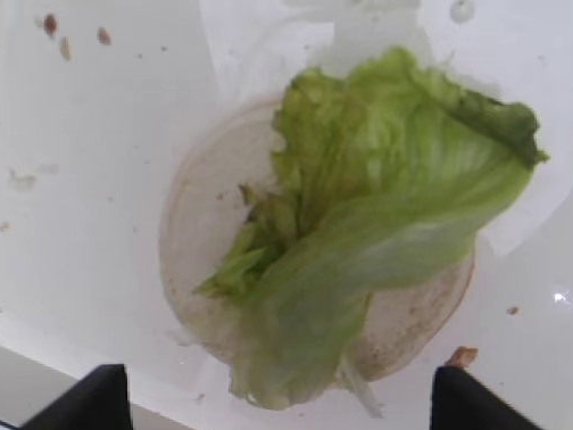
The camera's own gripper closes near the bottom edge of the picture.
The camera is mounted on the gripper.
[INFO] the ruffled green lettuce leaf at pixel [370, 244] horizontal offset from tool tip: 0.8 in right
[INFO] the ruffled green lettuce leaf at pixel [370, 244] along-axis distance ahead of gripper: 1.0 in
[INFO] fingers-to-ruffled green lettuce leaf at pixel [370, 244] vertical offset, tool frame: 1.1 in up
